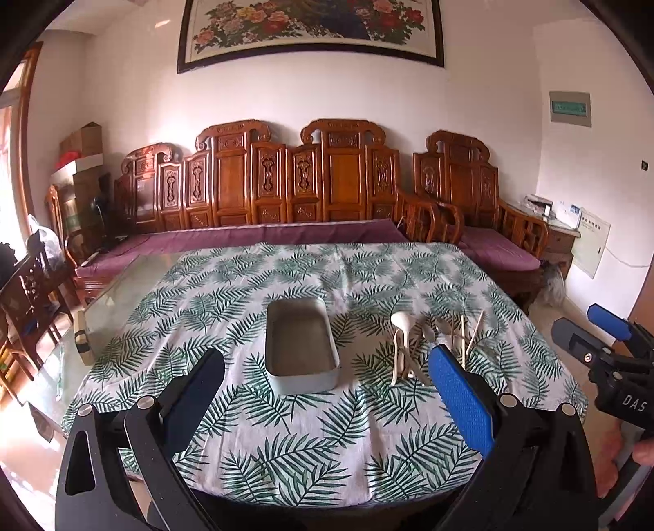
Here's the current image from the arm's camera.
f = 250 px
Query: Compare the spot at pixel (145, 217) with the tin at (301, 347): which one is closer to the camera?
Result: the tin at (301, 347)
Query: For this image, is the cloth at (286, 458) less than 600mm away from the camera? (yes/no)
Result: yes
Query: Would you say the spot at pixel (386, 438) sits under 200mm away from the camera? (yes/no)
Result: no
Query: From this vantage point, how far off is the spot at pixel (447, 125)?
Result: around 1348mm
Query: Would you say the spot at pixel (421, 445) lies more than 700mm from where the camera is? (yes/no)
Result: no
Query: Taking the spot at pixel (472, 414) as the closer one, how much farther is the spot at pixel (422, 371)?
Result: around 347mm
